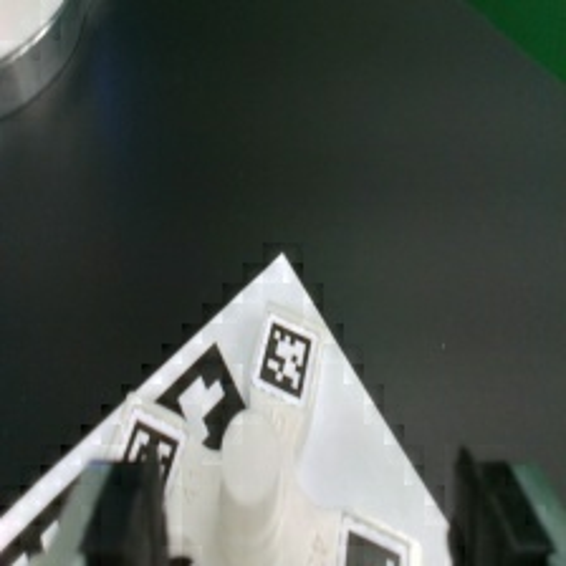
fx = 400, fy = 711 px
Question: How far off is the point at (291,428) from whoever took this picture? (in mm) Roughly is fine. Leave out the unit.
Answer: 170

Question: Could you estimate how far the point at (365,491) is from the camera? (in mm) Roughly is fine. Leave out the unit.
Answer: 173

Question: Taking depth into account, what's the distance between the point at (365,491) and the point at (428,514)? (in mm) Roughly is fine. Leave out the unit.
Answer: 27

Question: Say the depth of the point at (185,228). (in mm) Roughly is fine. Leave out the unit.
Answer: 236

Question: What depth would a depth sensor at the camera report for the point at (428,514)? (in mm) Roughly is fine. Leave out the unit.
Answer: 170

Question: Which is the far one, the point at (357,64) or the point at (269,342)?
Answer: point at (357,64)

